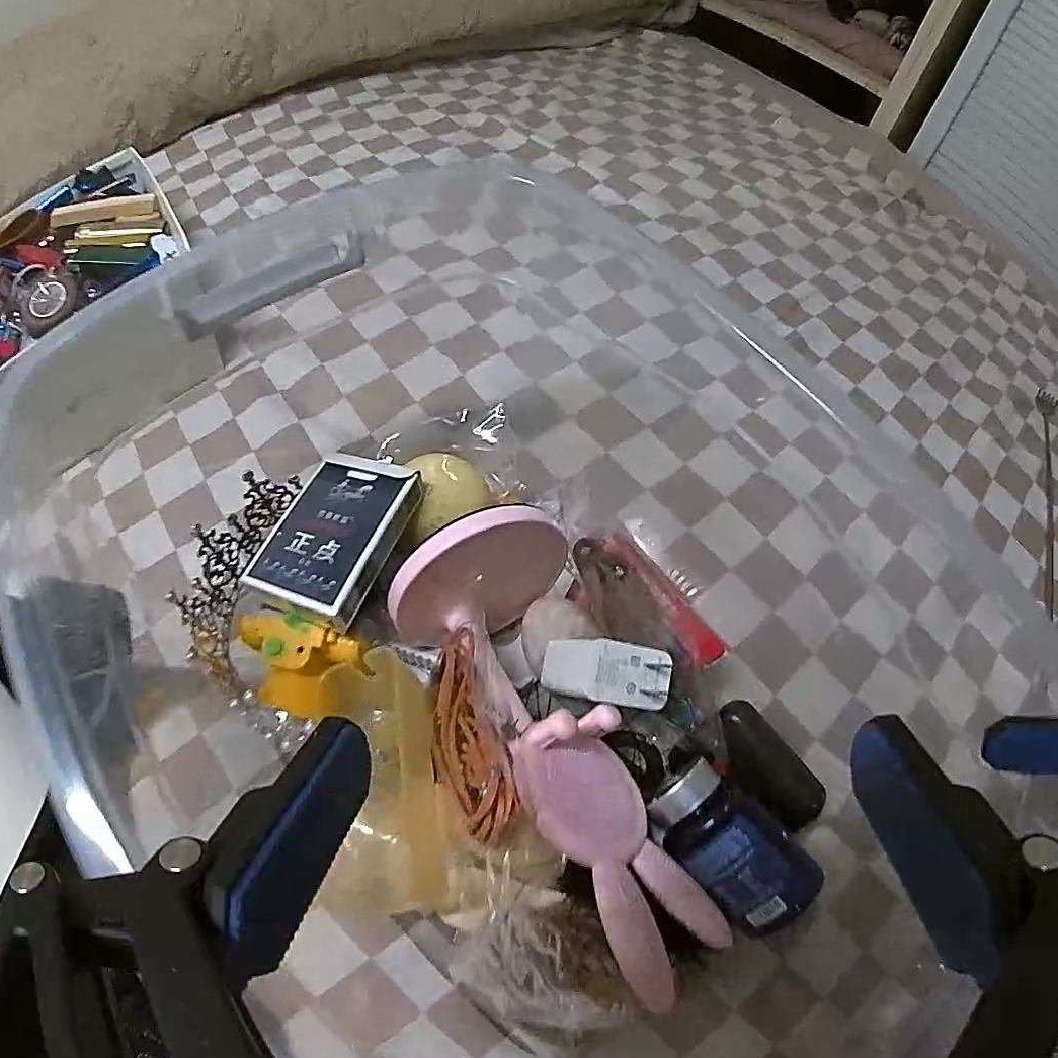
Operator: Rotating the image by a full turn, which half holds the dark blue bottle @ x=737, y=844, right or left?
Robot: right
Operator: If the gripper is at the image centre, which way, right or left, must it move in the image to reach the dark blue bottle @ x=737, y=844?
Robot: right
